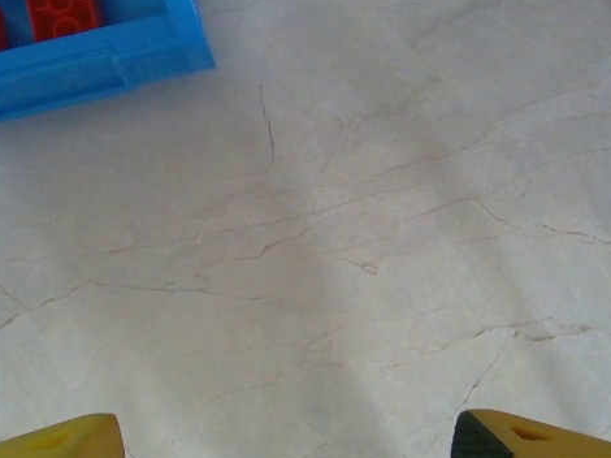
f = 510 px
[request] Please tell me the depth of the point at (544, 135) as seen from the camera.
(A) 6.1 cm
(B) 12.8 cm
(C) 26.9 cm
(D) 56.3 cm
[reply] C
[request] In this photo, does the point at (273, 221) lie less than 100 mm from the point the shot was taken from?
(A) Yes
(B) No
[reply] B
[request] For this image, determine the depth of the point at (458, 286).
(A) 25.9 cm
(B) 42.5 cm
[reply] A
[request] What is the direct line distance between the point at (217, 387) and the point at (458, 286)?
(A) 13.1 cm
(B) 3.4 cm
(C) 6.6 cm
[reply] A
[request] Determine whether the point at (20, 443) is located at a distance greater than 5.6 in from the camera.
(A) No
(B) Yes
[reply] A
